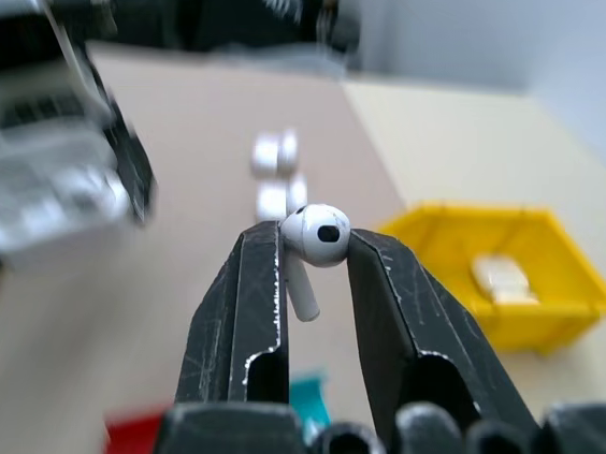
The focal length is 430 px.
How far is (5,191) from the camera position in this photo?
0.457 ft

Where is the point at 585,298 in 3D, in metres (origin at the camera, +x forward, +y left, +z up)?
(0.362, -0.234, -0.060)

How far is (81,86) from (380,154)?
0.437 metres

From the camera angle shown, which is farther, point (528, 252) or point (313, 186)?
point (313, 186)

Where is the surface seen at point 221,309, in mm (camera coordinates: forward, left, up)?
(65, 12, -13)

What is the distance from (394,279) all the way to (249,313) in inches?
0.97

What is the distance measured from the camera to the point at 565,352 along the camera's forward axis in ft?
1.255

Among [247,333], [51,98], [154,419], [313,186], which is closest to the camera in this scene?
[247,333]

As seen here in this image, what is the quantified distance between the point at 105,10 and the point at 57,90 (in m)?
0.040

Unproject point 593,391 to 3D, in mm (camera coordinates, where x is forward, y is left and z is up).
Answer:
(362, -239, -135)

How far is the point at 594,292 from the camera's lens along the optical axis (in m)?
0.355

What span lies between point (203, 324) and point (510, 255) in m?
0.422

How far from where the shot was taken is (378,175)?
20.78 inches

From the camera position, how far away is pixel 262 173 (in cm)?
47.2

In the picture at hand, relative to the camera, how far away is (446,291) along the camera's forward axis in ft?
0.232

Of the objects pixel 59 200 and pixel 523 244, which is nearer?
pixel 59 200

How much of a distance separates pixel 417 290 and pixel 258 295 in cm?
2.5

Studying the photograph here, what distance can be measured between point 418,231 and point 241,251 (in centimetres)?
32.2

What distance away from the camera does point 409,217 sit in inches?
14.45

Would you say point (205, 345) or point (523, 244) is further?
point (523, 244)

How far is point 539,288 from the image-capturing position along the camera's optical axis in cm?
39.9

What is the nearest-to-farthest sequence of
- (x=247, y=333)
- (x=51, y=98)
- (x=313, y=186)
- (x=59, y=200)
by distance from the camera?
(x=247, y=333)
(x=59, y=200)
(x=51, y=98)
(x=313, y=186)

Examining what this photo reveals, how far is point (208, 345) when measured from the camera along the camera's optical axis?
60mm
